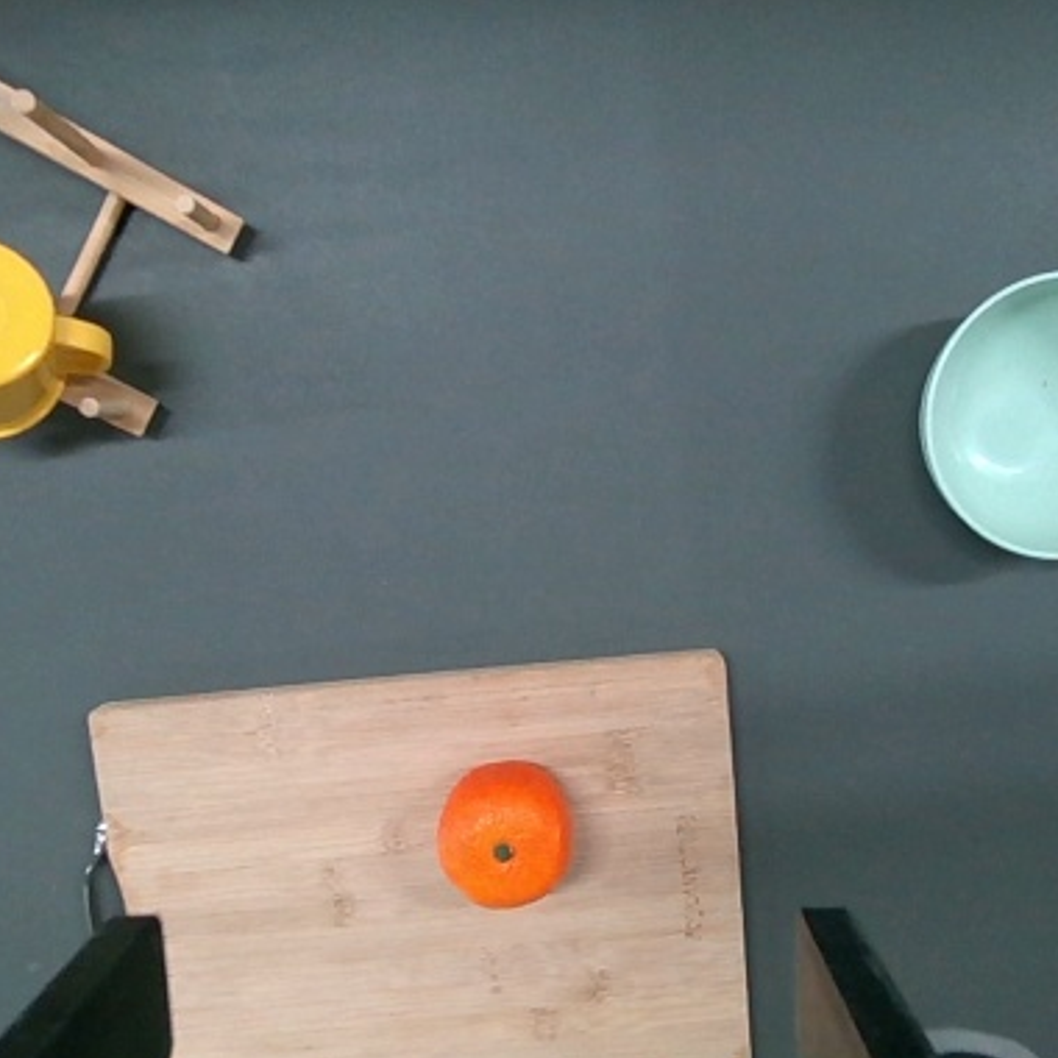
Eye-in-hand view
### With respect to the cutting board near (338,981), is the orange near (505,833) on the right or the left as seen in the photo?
right

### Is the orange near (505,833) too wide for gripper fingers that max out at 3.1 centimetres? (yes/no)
yes

